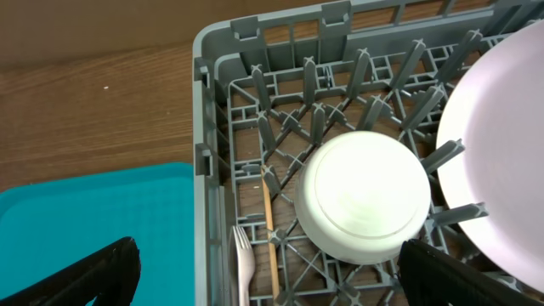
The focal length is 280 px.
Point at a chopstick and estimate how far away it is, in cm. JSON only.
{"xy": [270, 238], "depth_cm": 27.5}
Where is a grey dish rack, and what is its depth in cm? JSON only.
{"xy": [205, 101], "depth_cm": 26.9}
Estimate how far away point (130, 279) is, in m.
0.089
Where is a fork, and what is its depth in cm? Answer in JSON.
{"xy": [244, 263], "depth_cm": 26.2}
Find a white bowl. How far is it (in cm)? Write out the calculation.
Location: (366, 200)
Edges: (315, 244), (409, 151)
Size in pixels = sqrt((409 - 315)^2 + (244 - 151)^2) = 132 px
Physical size ≈ 10.9 cm
Distance = focal length * physical size / size in pixels = 280 * 10.9 / 132 = 23.1 cm
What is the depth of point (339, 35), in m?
0.305
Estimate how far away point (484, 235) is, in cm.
24.0
